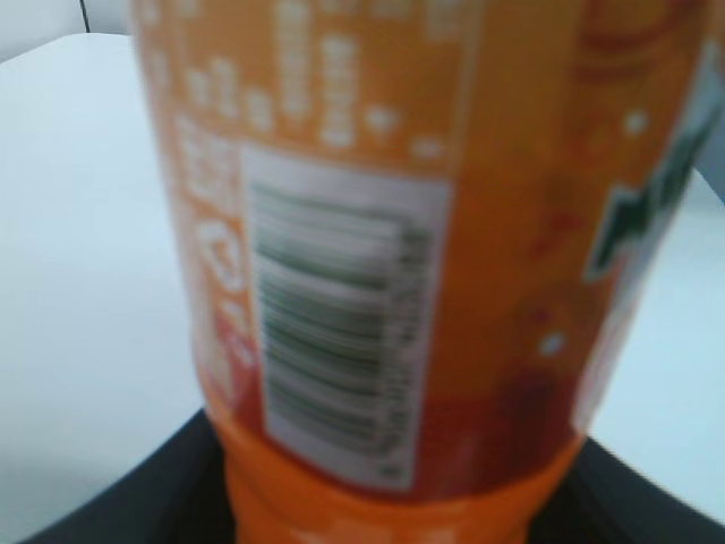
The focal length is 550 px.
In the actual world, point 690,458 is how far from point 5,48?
24.0 inches
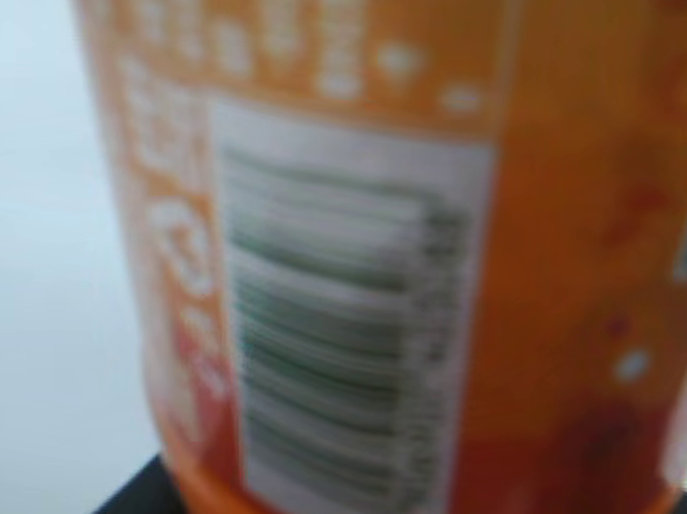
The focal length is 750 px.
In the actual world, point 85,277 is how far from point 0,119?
4.8 inches
